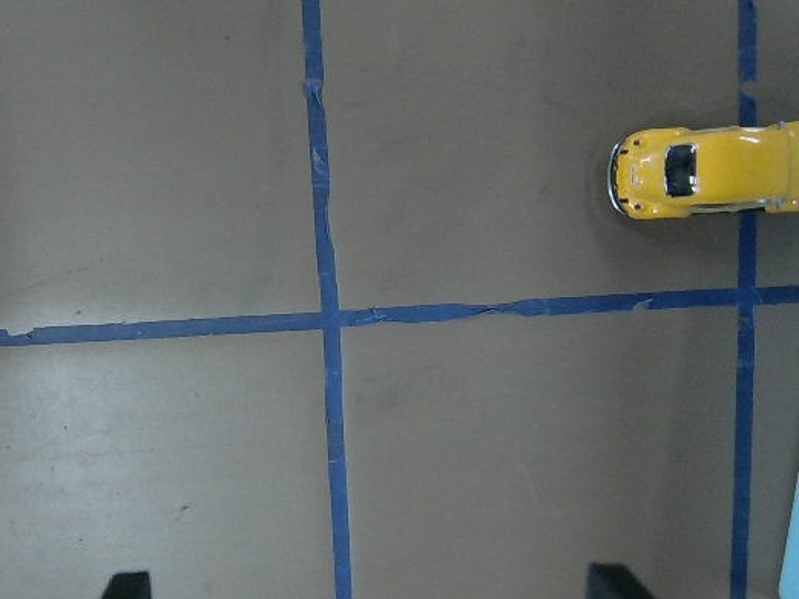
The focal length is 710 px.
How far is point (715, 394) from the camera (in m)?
0.413
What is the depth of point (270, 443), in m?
0.423
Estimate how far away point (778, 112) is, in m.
0.393
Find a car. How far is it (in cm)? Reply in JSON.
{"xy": [667, 173], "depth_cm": 36.7}
